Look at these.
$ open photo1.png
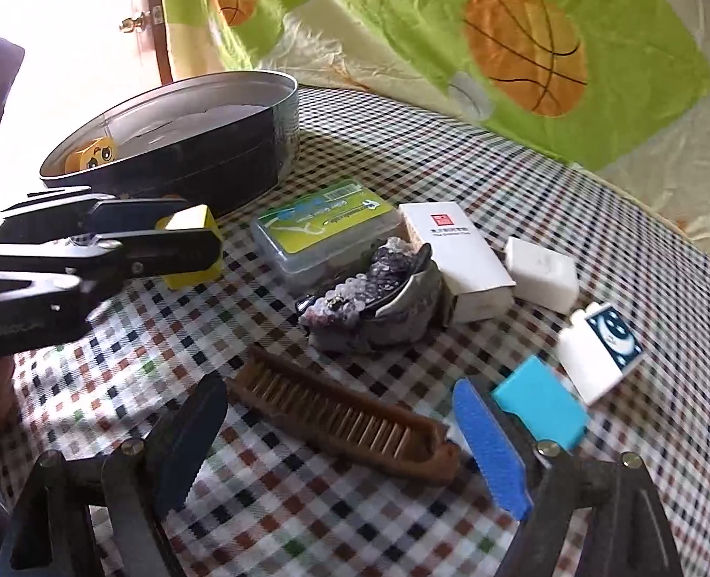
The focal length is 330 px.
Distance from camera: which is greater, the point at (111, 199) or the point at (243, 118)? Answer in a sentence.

It would be the point at (243, 118).

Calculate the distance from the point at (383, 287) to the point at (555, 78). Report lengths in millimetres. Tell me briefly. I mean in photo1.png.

Just about 334 millimeters.

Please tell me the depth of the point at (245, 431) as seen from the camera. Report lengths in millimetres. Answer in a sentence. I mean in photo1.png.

The depth is 123 millimeters.

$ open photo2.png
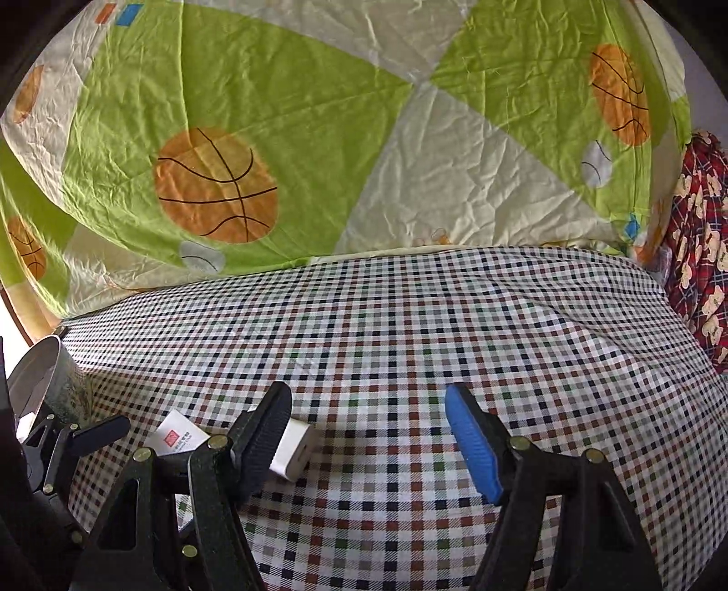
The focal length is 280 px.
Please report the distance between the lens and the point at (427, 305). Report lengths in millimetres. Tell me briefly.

Roughly 262 millimeters.

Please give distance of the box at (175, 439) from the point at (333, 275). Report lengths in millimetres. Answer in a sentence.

I'd say 243 millimeters.

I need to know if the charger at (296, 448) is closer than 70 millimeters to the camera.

No

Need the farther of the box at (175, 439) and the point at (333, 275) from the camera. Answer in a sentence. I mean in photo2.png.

The point at (333, 275), it's more distant.

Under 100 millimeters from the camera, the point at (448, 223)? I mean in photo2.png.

No

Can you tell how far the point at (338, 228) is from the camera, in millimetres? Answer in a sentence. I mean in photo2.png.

It's 317 millimeters away.

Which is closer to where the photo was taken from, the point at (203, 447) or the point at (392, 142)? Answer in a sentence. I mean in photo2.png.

The point at (203, 447) is nearer.

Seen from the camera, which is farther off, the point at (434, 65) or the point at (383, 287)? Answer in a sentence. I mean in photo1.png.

My answer is the point at (434, 65).

